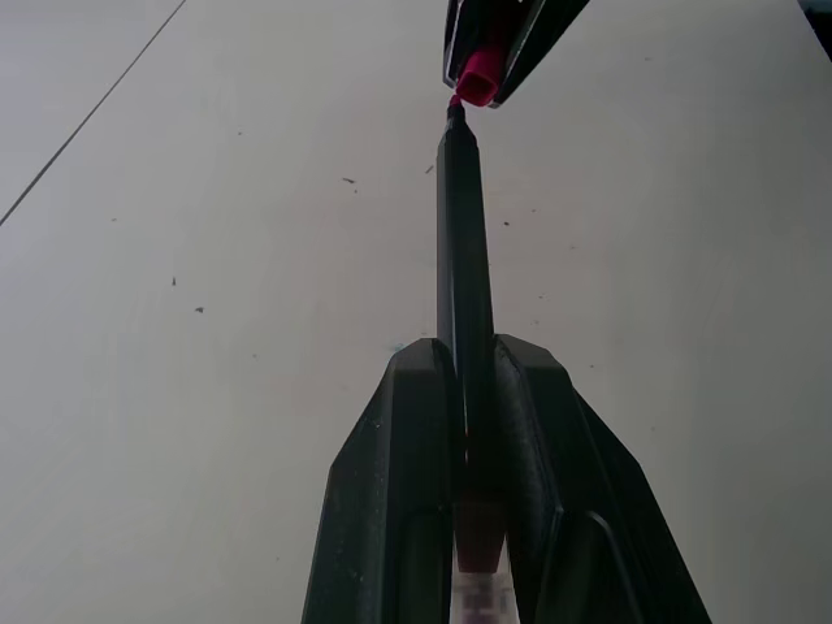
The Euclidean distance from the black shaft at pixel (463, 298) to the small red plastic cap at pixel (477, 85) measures 5 cm.
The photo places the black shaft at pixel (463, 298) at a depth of 10 cm.
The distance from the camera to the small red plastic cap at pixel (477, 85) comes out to 11 cm.
